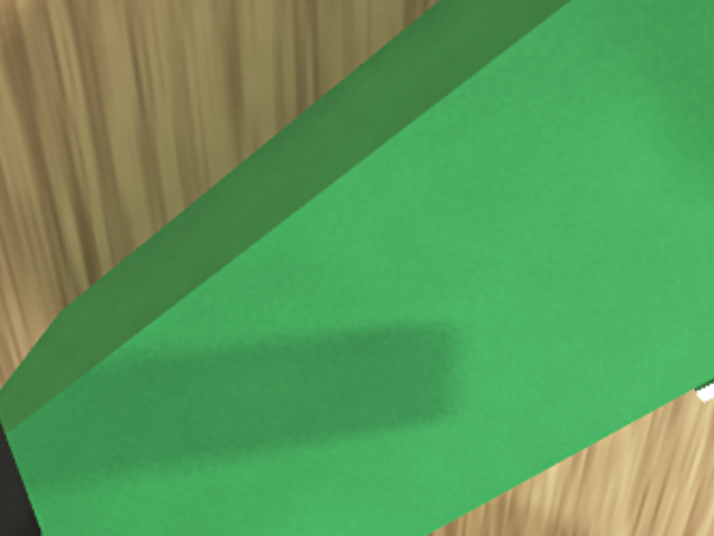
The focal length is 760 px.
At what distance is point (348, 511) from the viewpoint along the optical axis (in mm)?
123

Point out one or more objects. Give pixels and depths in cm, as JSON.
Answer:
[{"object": "block", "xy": [515, 228], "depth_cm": 9.4}]

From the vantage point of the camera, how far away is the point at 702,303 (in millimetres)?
97

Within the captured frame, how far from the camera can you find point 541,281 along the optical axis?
98 mm

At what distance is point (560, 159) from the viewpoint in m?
0.09

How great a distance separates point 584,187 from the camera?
0.09 metres
